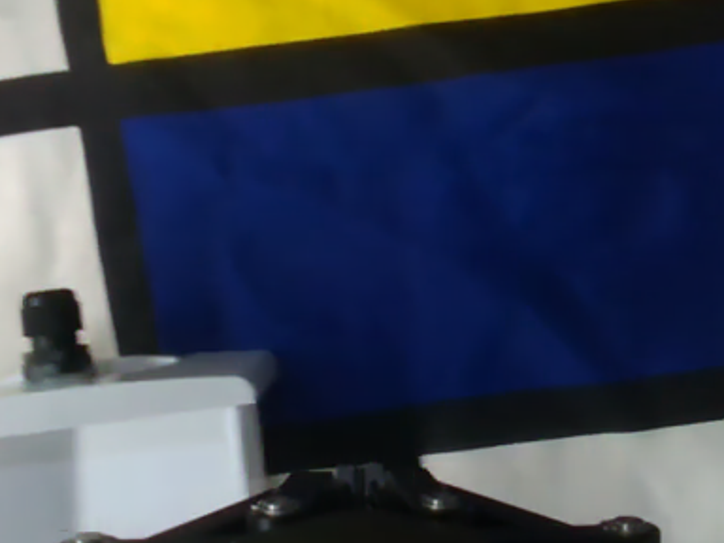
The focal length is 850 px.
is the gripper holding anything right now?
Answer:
No, nothing can be seen held in the gripper.
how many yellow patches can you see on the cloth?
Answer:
There is one yellow patch, partly in view.
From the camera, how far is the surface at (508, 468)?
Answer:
About 16.7 in.
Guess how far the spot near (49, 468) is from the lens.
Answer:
About 16.6 in.
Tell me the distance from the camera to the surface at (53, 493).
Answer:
About 16.7 in.
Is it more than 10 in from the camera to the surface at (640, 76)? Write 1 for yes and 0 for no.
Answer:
1
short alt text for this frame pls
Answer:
White casing on color-block fabric, seen from gripper
